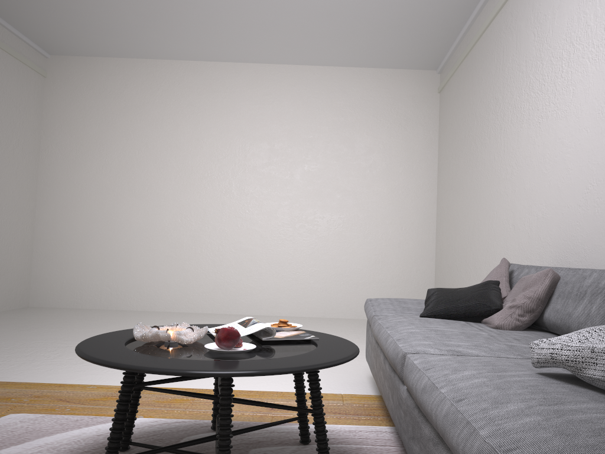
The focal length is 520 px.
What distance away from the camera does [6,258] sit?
604cm

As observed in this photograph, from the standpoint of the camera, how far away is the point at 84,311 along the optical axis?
245 inches

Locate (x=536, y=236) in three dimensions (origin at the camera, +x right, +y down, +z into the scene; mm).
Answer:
(1445, 62, 3555)

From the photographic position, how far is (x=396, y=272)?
6608 millimetres

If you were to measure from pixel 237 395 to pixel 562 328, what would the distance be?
5.37 feet

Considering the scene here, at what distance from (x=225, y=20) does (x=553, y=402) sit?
5341 millimetres

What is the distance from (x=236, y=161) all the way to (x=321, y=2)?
7.75 feet

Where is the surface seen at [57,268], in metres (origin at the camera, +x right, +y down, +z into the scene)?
(-3.34, 0.52, 6.58)

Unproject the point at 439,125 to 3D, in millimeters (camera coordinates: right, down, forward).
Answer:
(1479, -1295, 6654)

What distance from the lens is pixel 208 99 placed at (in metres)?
6.71

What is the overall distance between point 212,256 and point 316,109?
7.49ft

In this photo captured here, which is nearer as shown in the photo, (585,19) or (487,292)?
(487,292)

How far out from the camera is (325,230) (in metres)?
6.63

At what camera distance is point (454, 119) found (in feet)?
19.5

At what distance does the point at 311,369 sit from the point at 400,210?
5.31 meters

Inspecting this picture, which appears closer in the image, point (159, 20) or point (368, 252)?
point (159, 20)

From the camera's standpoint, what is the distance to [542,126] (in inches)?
139

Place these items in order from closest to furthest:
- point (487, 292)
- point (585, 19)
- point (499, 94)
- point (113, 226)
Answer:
point (487, 292)
point (585, 19)
point (499, 94)
point (113, 226)

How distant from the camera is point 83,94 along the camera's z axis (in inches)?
264

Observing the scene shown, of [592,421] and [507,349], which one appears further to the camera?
[507,349]

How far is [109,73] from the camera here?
6719 mm

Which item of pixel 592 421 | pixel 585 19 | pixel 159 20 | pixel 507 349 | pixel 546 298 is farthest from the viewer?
pixel 159 20

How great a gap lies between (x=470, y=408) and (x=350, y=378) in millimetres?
2253
